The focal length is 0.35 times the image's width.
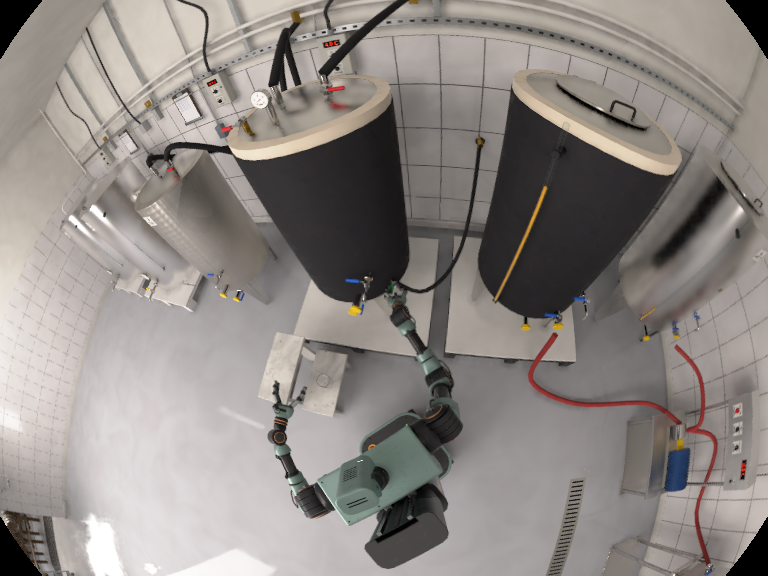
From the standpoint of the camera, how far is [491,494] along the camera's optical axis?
1.27m

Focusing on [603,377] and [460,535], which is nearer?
[460,535]

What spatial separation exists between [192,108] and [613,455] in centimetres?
414.8

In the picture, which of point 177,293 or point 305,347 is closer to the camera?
point 305,347

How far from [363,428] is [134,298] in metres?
3.45

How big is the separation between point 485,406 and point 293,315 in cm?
159.3

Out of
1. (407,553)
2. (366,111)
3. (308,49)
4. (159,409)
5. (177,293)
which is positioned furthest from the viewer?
(177,293)

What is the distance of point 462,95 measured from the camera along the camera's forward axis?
1246mm

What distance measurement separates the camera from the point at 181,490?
1.39 m

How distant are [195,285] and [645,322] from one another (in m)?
3.79

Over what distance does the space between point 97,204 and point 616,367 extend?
4.29 m

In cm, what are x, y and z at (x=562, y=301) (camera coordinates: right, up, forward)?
(86.7, -6.6, 110.9)

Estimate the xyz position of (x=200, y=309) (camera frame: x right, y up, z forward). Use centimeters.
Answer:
(-183.5, -21.5, 225.7)

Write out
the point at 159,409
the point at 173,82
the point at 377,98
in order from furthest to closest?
the point at 159,409 → the point at 173,82 → the point at 377,98

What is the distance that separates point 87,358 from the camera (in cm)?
218.7

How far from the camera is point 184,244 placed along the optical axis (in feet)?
4.35

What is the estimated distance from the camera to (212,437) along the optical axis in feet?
5.38

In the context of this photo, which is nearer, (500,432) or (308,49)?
(308,49)

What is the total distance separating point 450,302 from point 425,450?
1.27 metres

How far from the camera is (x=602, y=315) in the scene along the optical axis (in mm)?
1580

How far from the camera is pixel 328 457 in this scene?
1530 millimetres

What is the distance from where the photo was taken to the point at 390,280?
4.646ft

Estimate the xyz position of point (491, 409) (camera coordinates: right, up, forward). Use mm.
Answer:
(707, -800, 1552)
